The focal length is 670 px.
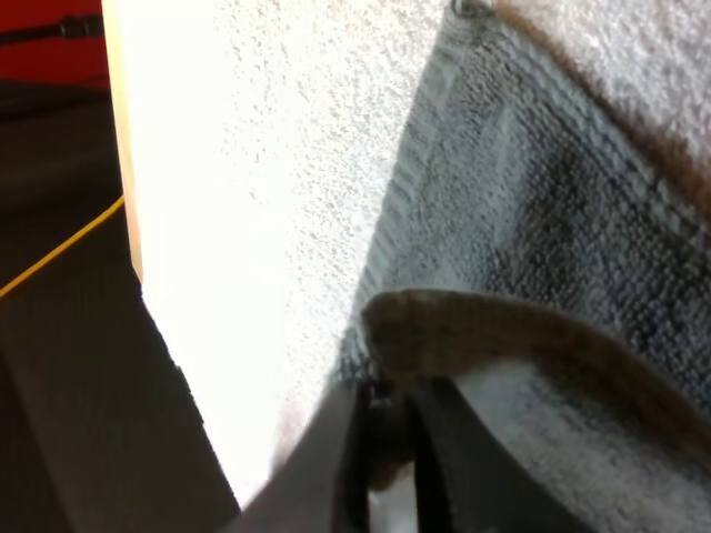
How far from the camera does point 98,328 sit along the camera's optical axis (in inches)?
44.60

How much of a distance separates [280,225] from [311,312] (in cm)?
4.3

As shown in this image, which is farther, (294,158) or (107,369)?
(107,369)

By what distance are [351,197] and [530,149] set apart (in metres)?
0.085

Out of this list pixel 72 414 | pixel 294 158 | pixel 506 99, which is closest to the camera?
pixel 506 99

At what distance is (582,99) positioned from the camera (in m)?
0.143

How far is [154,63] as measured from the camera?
39.6 cm

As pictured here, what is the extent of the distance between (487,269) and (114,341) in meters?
1.033

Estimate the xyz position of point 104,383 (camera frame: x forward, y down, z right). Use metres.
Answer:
(1.104, 0.173, -0.419)

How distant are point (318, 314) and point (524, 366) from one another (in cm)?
13.9

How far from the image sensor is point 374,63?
0.661 feet

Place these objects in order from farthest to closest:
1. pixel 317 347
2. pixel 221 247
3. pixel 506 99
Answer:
pixel 221 247 → pixel 317 347 → pixel 506 99

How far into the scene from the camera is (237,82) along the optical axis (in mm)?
303

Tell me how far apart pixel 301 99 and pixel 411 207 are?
65 mm

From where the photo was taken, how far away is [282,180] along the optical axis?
0.966 ft

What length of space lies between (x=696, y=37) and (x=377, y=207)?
0.129 meters

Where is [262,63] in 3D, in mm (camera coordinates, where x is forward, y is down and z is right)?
(274, -86, -41)

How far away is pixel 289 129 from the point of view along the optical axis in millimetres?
271

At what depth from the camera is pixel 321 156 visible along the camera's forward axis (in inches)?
10.00

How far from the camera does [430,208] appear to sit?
21.9 cm

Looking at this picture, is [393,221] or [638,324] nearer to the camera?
[638,324]

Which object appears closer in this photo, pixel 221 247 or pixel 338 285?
pixel 338 285

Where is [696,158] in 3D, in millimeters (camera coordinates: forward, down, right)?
(125, -22, 61)
